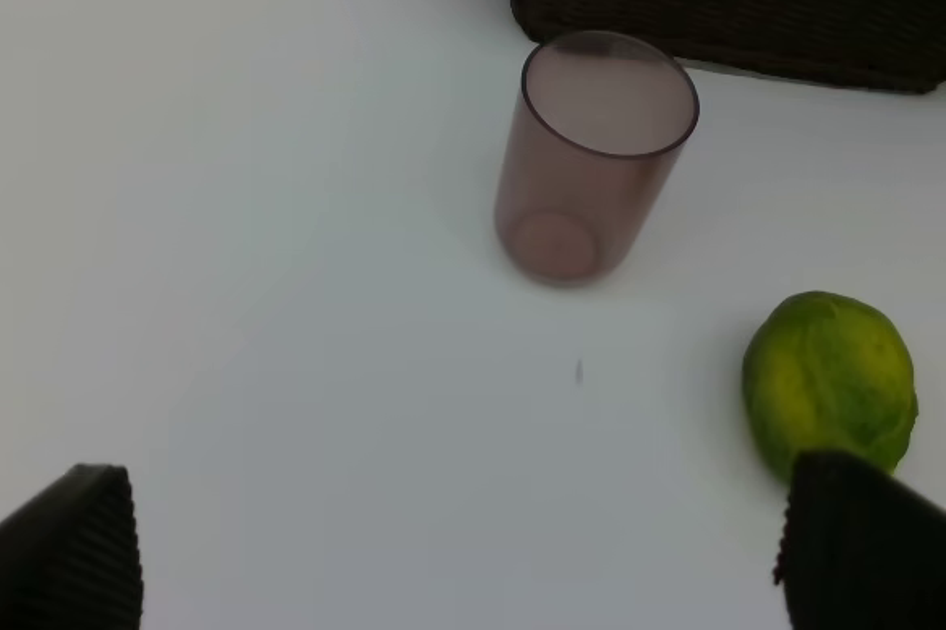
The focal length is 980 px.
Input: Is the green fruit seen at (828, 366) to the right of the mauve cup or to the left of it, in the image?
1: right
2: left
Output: 1
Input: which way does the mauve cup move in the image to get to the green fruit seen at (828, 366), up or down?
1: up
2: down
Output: 2
